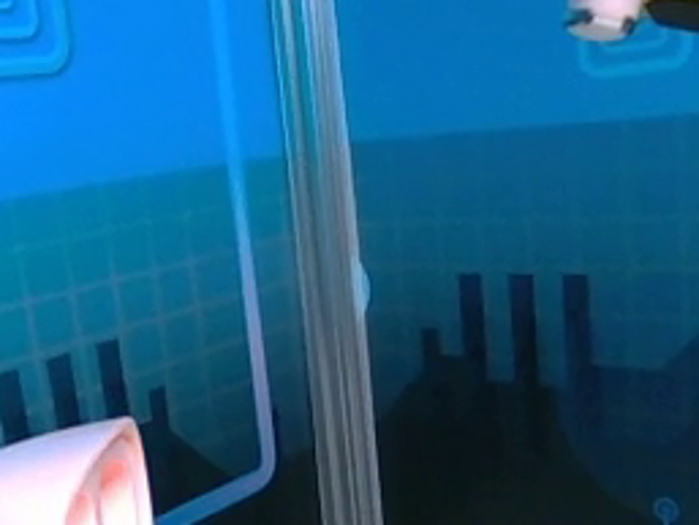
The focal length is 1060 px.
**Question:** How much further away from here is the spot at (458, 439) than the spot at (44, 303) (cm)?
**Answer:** approx. 18.0 cm

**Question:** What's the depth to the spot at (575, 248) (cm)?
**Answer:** approx. 77.7 cm

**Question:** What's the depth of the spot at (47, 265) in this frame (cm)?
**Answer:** approx. 68.5 cm

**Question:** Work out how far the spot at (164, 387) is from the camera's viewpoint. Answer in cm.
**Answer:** approx. 76.8 cm

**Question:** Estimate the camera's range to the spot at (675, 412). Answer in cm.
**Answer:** approx. 75.1 cm

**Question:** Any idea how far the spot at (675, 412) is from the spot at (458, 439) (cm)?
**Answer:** approx. 18.2 cm

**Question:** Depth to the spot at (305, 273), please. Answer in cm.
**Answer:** approx. 88.4 cm

